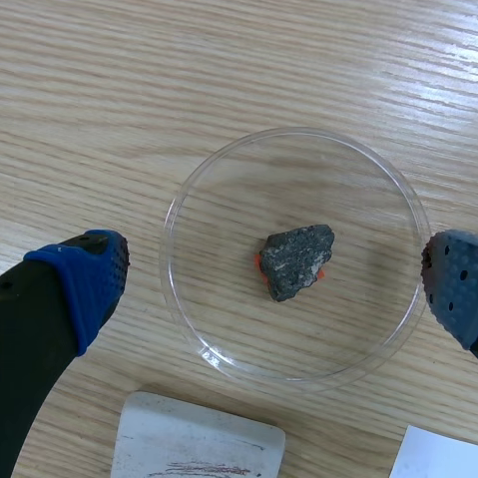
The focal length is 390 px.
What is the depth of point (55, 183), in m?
0.153
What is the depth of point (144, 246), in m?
0.153
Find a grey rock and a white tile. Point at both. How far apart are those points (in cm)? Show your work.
Grey rock: pixel (297, 261), depth ~ 13.1 cm
White tile: pixel (198, 445), depth ~ 14.6 cm
Difference in the image plane ~ 7.8 cm
Depth difference = 14.6 - 13.1 = 1.5 cm
Total distance = sqrt(difference in the image plane**2 + depth difference**2) = sqrt(7.8**2 + 1.5**2) = 7.9 cm
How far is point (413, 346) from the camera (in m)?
0.144
